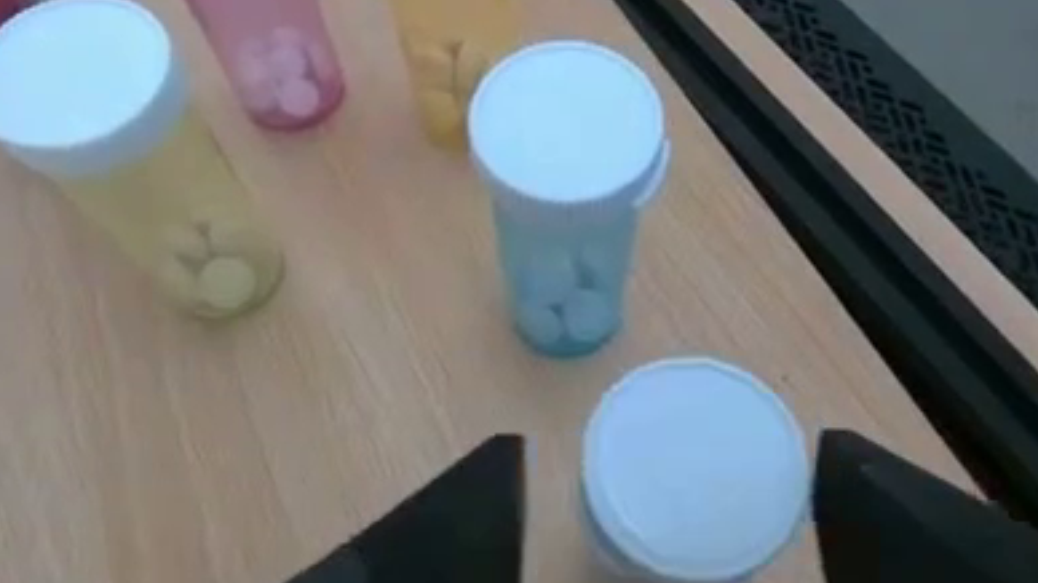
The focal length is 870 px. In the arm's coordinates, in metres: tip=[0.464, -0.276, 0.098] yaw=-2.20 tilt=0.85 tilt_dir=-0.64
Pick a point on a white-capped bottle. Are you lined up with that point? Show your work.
White-capped bottle: at (694, 474)
Where the gripper would land if lowered straight down: (680, 471)
Error right in the image ≈ 0.001 m
Error up in the image ≈ -0.003 m
Image right, in the arm's axes = (cos(yaw), sin(yaw)) = (cos(-2.20), sin(-2.20)) = (-0.589, -0.808)
Image up, in the arm's axes = (-sin(yaw), cos(yaw)) = (0.808, -0.589)
Move = error right × image right + error up × image up = 0.001 × (-0.589, -0.808) + (-0.003) × (0.808, -0.589) = (-0.003, 0.001) m
Target = tip + move = (0.464, -0.276) + (-0.003, 0.001) = (0.461, -0.275) m
Length of the move = √((-0.003)² + 0.001²) = 0.003 m
Lined up (within 0.02 m)? 0.003 < 0.02, so yes
